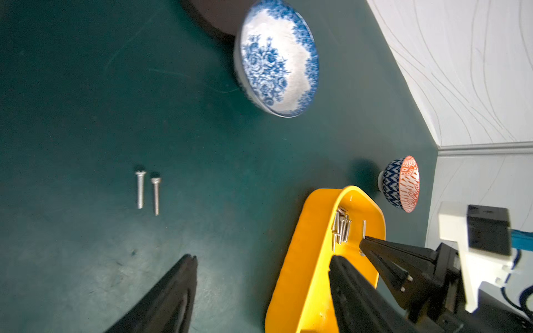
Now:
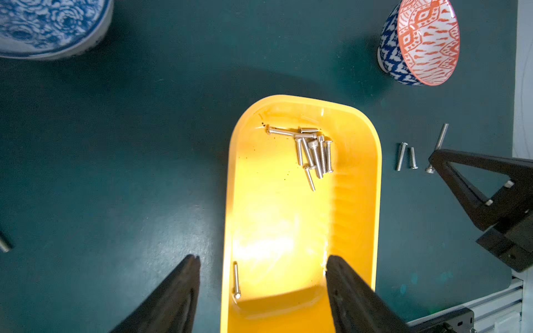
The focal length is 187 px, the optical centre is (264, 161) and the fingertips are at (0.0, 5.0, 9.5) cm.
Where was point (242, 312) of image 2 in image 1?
out of view
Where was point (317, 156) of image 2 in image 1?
[342, 228]
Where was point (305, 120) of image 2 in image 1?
[345, 203]
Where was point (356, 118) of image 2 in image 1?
[379, 214]
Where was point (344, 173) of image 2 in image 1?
[353, 246]
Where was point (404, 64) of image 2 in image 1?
[398, 193]
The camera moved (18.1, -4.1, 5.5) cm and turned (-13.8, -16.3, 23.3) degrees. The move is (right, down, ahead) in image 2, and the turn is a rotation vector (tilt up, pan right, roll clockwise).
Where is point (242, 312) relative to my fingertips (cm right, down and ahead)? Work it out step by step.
Same point in image 1: out of view, so can't triangulate
Depth by eye ≈ 21.6 cm
Right of the camera ≈ -2.5 cm
Down from the camera ≈ 16.4 cm
Offset = (right, down, depth) - fingertips = (-2.5, 16.4, 21.6) - (0.0, 5.0, 9.5) = (-2.5, 11.4, 12.1) cm
Between the fingers? no
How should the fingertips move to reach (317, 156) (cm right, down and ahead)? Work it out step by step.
Same point in image 1: (342, 228)
Lens distortion: small
Corrected for the turn = (342, 228) rotated by (13.8, 16.3, -23.3) degrees = (425, 136)
Parallax in x = 425 - 317 = 108 px
Pixels from centre = 425 - 264 = 161 px
Depth = (focal length · move right - pixels from centre · move ahead) / parallax = (187 · 18.1 - 161 · 5.5) / 108 = (3384.7 - 885.5) / 108 = 2499.2 / 108 = 23.1 cm
Right of the camera = (x - centre x) · depth / focal length = (317 - 264) · 23.1 / 187 = 6.5 cm
Down from the camera = (y - centre y) · depth / focal length = (156 - 161) · 23.1 / 187 = -0.6 cm
Offset = (right, down, depth) - fingertips = (6.5, -0.6, 23.1) - (0.0, 5.0, 9.5) = (6.5, -5.6, 13.6) cm
Between the fingers? no
